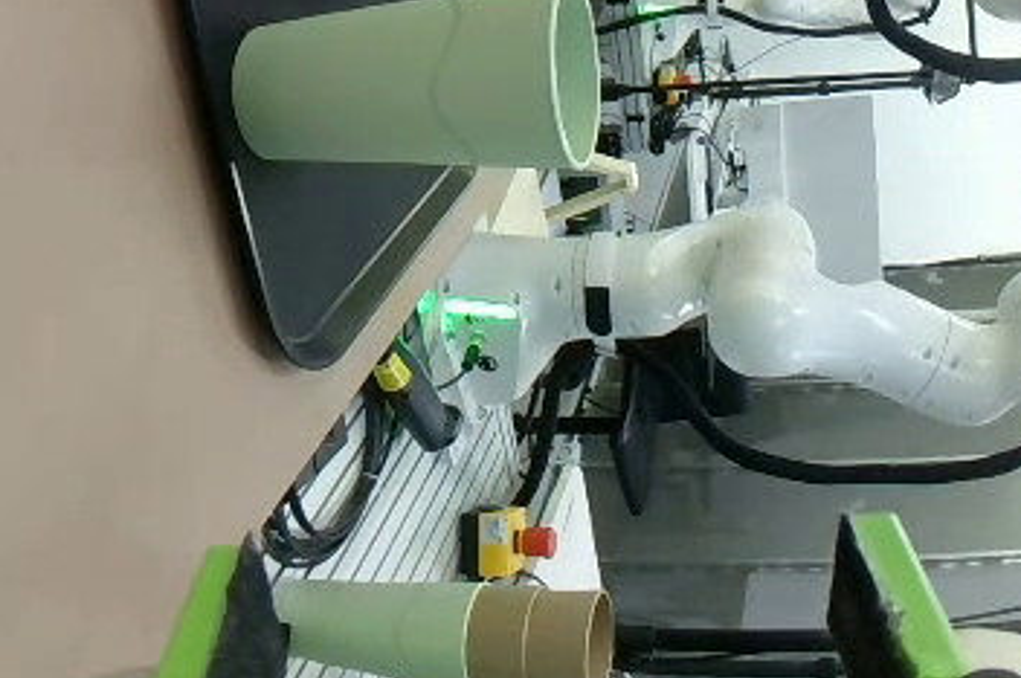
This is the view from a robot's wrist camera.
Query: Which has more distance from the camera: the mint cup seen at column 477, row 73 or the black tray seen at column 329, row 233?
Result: black tray
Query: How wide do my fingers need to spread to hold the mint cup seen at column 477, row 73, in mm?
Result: 69
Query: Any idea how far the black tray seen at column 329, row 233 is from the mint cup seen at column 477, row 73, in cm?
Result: 21.7
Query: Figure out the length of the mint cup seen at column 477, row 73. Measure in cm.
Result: 16.6
